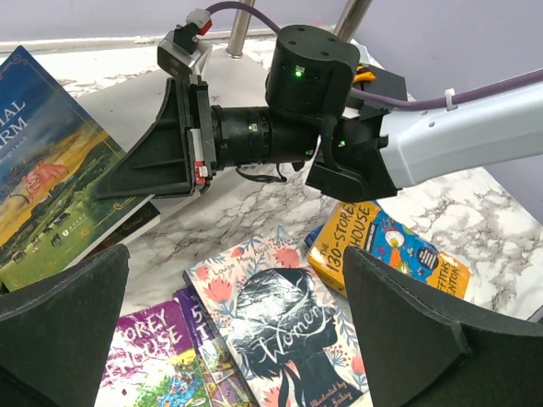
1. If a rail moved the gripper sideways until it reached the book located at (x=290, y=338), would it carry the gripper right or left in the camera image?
right
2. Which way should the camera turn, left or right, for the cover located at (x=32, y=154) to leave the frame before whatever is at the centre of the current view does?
right
